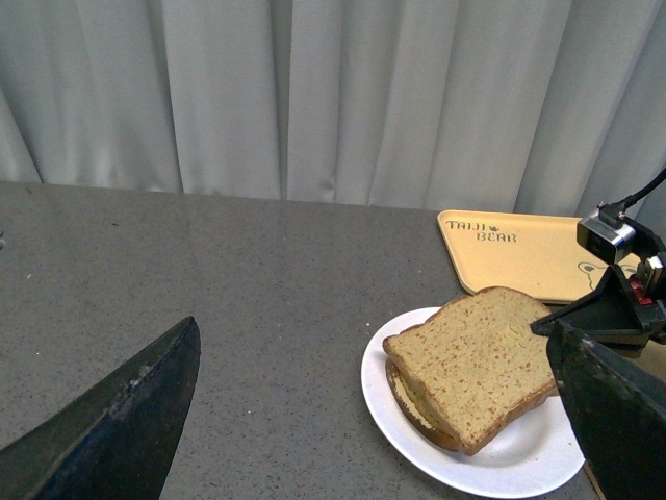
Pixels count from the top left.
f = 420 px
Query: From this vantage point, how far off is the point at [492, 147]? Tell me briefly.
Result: Roughly 65.8 cm from the viewpoint.
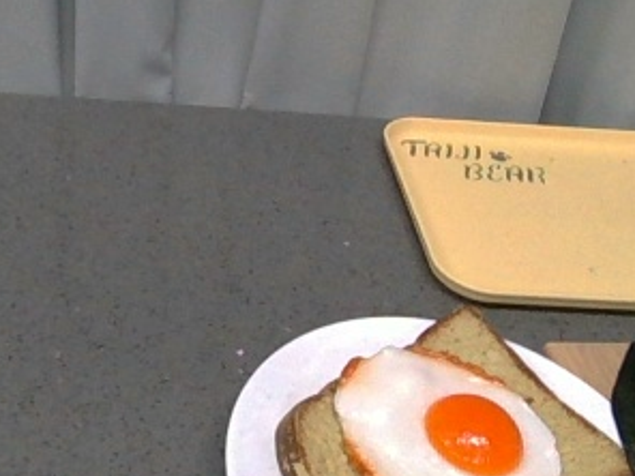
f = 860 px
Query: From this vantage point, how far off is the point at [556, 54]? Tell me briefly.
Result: Roughly 72.8 cm from the viewpoint.
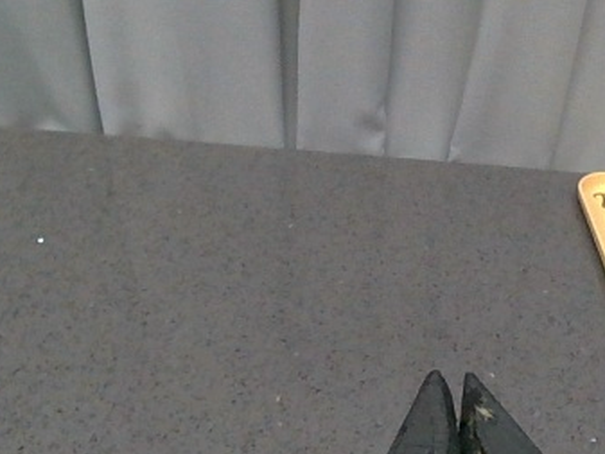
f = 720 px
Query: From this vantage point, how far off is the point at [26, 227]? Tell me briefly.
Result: Roughly 58.5 cm from the viewpoint.
